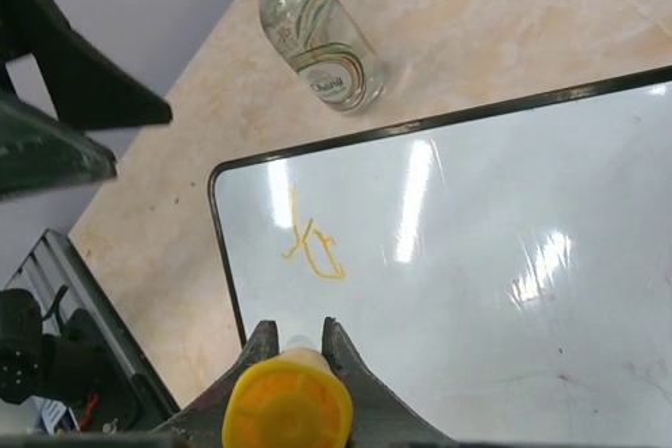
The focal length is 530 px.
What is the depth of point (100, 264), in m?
0.663
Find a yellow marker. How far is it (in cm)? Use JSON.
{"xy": [287, 424], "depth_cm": 7.0}
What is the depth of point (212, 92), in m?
0.672
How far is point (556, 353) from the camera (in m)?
0.262
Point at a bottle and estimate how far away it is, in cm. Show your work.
Pixel: (308, 26)
Endpoints: (276, 49), (338, 2)
Size in pixels = sqrt((338 - 276)^2 + (49 - 2)^2) = 78 px
Physical size ≈ 6.3 cm
Distance from the camera = focal length * physical size / size in pixels = 530 * 6.3 / 78 = 42.8 cm
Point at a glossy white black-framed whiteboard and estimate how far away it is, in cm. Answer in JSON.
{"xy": [500, 265], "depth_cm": 26.9}
